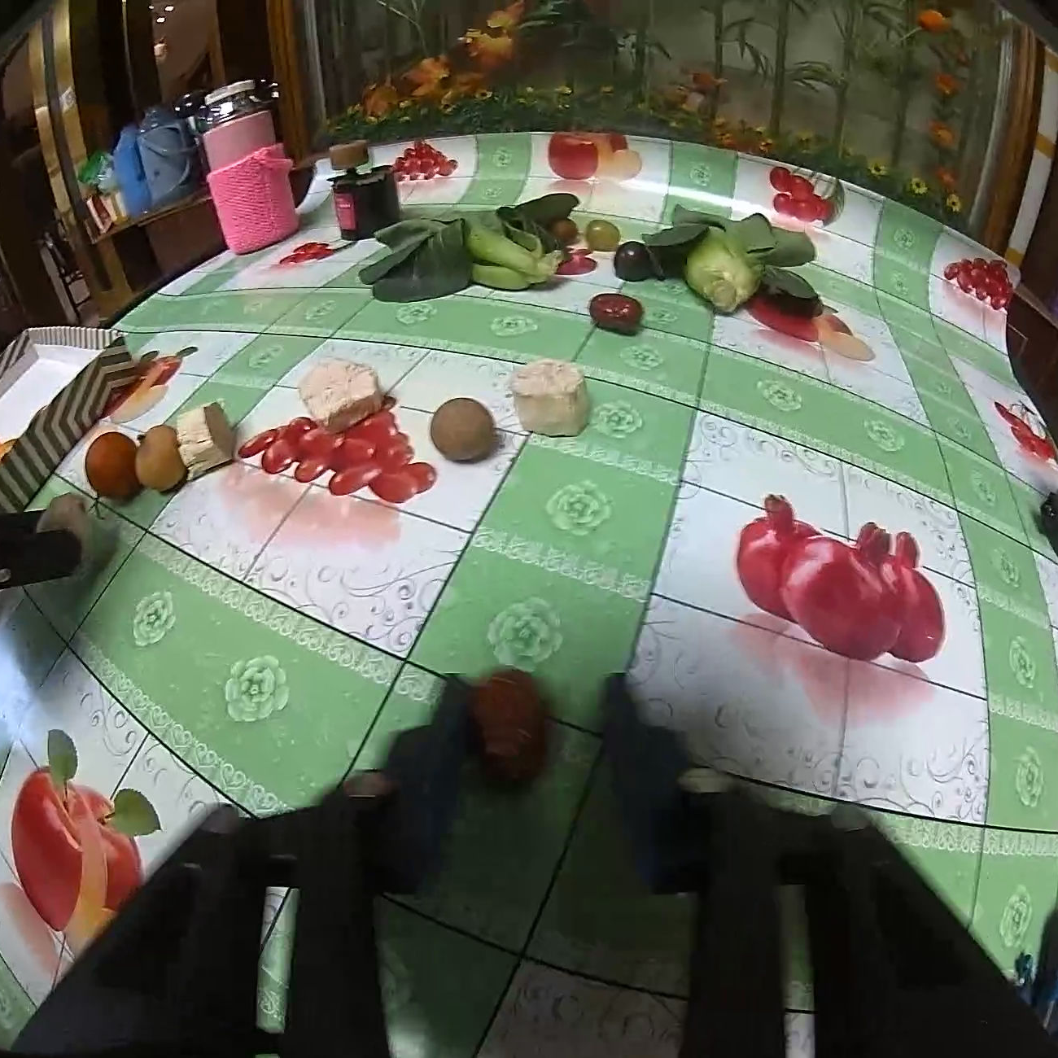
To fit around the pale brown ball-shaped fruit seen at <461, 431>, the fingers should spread twenty-three millimetres.
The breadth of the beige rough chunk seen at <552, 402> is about twenty-seven millimetres.
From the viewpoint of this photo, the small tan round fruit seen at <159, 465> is one hundred sixty-one millimetres away.
